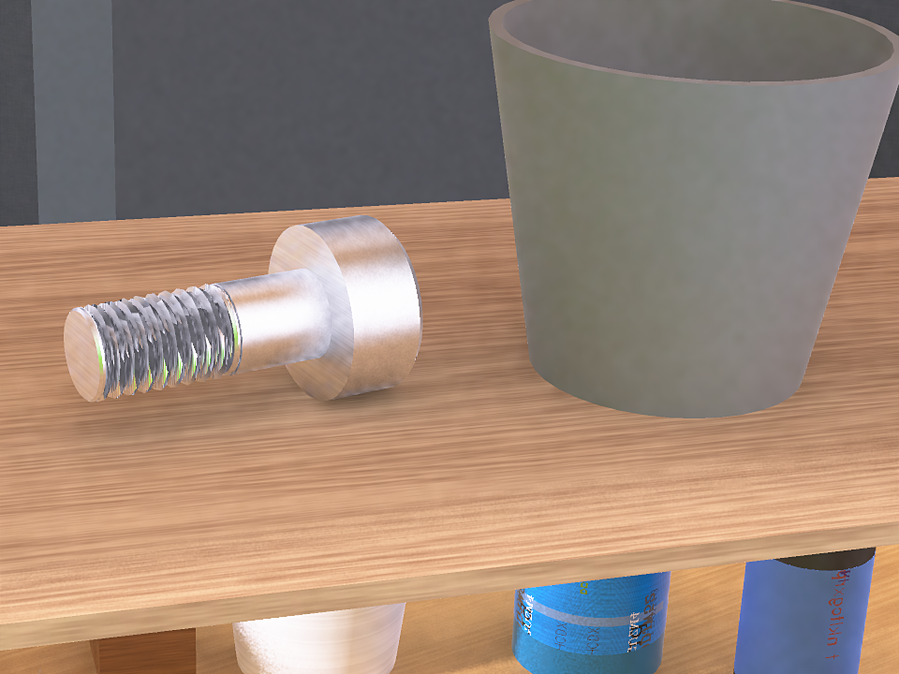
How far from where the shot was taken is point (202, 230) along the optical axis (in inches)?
20.41

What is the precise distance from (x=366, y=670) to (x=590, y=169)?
35.1cm

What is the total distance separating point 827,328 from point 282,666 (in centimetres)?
29.7

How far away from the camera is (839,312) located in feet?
1.59

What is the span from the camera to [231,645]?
734 mm

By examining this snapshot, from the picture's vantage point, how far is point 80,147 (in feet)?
4.81

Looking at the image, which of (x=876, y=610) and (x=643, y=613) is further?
(x=876, y=610)

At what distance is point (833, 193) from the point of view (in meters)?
0.40

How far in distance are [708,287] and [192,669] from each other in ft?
1.19

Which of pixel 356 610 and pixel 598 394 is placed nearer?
pixel 598 394

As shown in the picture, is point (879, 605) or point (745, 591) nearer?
point (745, 591)

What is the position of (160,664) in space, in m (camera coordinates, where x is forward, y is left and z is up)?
(0.704, 0.104, -0.118)

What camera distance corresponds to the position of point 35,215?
3180 mm

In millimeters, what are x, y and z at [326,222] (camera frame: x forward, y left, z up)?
(413, 26, 24)

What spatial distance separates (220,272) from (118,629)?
168 millimetres

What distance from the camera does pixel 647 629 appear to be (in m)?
0.71

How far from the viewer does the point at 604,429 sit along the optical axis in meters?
0.41
